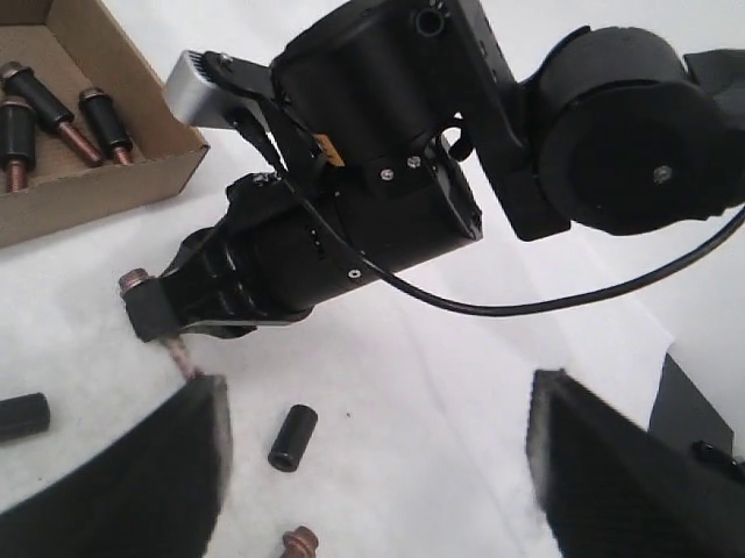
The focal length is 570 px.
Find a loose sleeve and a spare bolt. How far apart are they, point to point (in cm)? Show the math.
Loose sleeve: at (292, 437), depth ≈ 30.6 cm
Spare bolt: at (299, 541), depth ≈ 28.4 cm
Difference in the image plane ≈ 4.4 cm
Depth difference = 30.6 - 28.4 = 2.2 cm
Total distance = √(difference in the image plane² + depth difference²) = √(4.4² + 2.2²) = 4.9 cm
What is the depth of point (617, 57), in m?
0.183
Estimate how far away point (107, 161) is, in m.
0.352
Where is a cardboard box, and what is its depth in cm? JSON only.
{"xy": [118, 174], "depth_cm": 30.4}
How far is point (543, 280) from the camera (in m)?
0.564
